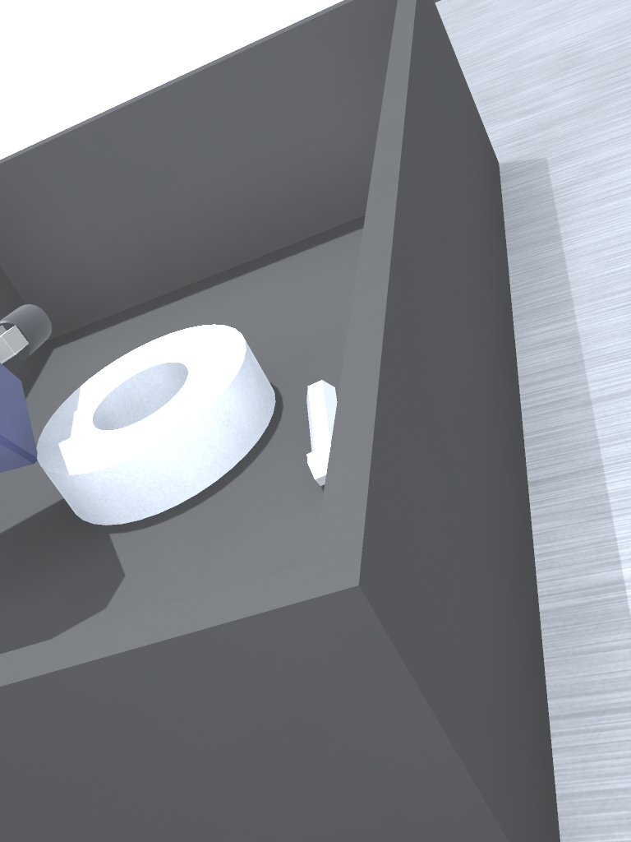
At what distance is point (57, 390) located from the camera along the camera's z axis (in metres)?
0.417

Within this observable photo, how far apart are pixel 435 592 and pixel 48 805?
6.1cm

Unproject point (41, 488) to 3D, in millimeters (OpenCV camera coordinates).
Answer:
(-86, 21, 357)

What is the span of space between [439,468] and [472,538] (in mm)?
15

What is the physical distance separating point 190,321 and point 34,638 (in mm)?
156

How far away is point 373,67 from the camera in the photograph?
0.389 metres

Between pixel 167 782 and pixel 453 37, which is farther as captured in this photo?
pixel 453 37

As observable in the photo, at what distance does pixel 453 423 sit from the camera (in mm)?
202

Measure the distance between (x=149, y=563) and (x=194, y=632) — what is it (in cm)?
16.0

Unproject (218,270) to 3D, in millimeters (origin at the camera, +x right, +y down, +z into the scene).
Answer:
(-38, -58, 439)

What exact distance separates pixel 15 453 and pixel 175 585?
0.211 ft

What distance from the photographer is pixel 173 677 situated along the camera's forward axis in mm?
140

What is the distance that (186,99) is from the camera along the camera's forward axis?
15.81 inches

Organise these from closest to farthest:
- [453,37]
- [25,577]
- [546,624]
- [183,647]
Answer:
[183,647] → [546,624] → [25,577] → [453,37]

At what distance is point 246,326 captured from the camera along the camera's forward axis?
386 mm

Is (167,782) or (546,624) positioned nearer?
(167,782)

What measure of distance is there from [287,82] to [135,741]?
0.294m

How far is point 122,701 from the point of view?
144mm

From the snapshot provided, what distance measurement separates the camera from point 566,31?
0.495 metres

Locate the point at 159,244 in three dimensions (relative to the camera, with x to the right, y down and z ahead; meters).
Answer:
(-0.060, -0.068, 0.435)

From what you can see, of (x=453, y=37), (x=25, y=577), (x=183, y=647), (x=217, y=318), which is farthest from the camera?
(x=453, y=37)

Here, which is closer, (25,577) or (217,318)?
(25,577)

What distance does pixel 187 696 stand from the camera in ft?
0.467
